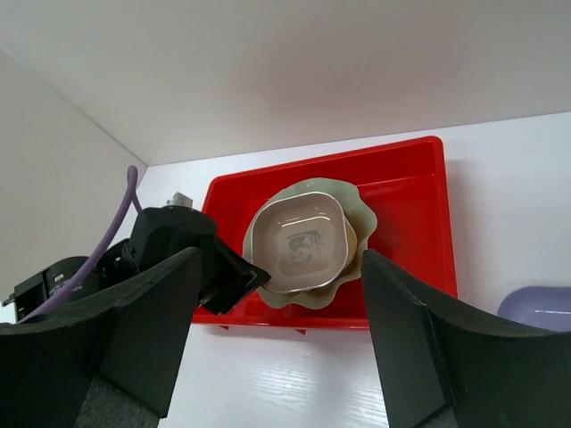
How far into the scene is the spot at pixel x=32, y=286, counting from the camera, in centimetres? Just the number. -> 28.9
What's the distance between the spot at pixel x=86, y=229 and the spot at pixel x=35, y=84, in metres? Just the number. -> 0.336
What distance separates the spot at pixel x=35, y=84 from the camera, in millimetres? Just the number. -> 749
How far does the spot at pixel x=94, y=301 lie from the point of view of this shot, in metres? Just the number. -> 0.087
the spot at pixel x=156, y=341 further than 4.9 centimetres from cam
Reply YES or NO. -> YES
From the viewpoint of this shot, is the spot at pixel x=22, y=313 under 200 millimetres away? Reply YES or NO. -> NO
